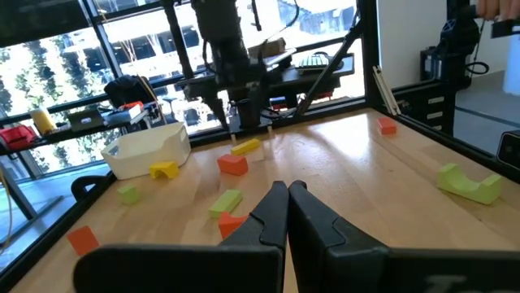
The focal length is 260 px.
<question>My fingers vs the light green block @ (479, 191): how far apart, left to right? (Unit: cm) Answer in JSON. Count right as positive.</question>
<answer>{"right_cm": 26.0}</answer>
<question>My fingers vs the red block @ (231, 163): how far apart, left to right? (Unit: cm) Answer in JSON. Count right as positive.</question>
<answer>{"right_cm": -7.5}</answer>
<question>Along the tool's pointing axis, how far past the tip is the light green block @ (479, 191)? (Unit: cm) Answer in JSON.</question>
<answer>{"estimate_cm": 19.1}</answer>
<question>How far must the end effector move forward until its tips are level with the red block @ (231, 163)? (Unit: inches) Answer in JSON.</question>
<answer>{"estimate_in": 16.2}</answer>
